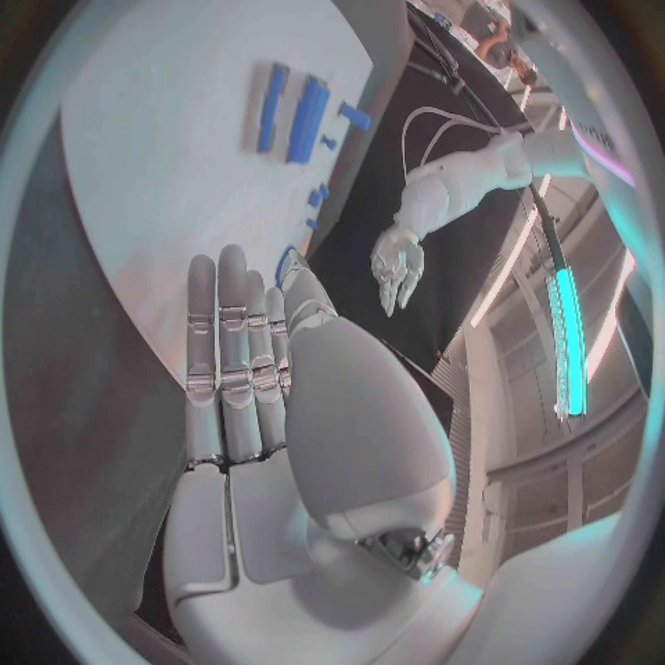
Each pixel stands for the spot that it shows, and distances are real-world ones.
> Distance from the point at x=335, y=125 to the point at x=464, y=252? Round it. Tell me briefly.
The distance is about 99 cm.
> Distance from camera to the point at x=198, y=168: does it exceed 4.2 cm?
Yes.
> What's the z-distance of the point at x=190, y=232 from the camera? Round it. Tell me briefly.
Roughly 10 cm from the viewpoint.
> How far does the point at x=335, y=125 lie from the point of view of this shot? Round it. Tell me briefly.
The depth is 20 cm.
